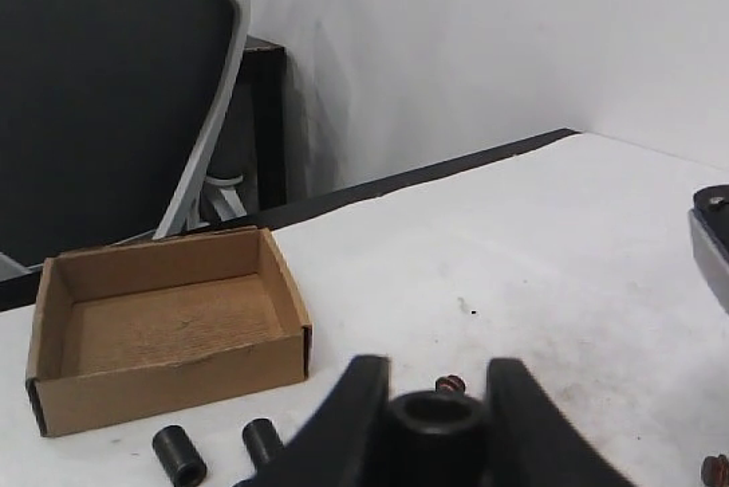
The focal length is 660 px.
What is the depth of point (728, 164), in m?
0.826
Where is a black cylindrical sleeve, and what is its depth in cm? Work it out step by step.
Pixel: (436, 474)
Edge pixels: (386, 484), (483, 485)
Apparent span = √((483 - 386)² + (485 - 484)²) = 97 px
Actual span ≈ 1.5 cm
Distance from the camera = focal length · actual span / apparent span = 660 · 1.5 / 97 = 10.2 cm
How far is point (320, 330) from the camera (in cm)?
47.8
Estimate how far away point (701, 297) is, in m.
0.544
